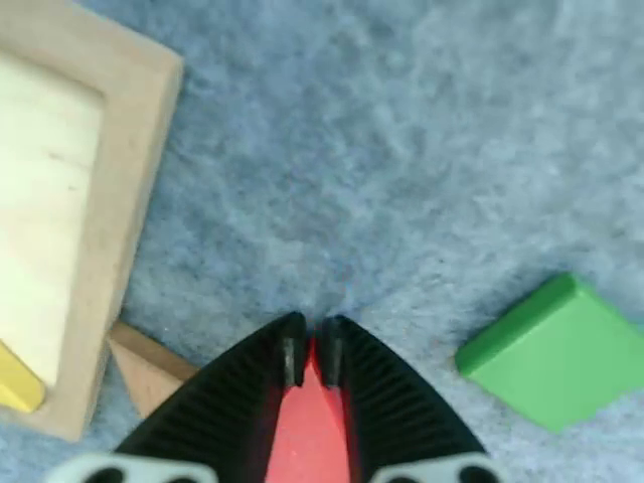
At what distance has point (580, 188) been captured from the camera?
0.086 m

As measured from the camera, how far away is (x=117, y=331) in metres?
0.116

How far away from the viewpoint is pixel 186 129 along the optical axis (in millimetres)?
88

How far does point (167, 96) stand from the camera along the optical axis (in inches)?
3.18

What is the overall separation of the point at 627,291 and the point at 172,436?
0.097 meters

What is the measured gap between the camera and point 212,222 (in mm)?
100

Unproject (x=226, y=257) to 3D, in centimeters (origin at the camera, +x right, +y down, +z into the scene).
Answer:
(-2.5, 0.4, 10.5)

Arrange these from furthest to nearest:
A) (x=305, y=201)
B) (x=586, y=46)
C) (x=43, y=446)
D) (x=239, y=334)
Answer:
1. (x=43, y=446)
2. (x=239, y=334)
3. (x=305, y=201)
4. (x=586, y=46)

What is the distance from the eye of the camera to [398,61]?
7.6 centimetres

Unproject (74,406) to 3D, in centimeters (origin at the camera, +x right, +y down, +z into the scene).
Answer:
(-7.5, 4.8, 13.2)

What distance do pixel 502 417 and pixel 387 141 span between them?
8.8 centimetres

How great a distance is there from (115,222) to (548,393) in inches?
4.12

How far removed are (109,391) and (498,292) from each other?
0.386 ft

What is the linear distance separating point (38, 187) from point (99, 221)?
1.4cm

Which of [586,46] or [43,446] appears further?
[43,446]

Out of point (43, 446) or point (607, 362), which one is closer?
point (607, 362)

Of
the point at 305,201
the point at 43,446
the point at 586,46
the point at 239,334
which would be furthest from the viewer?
the point at 43,446

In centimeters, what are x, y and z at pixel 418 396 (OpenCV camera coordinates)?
(1.7, 3.1, 9.2)

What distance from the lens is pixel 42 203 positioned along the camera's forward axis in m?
0.098

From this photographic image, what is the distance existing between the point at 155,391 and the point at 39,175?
0.062 meters

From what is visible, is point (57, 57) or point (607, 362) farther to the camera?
point (607, 362)

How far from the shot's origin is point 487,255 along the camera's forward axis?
0.097 meters

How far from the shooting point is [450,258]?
0.098 metres
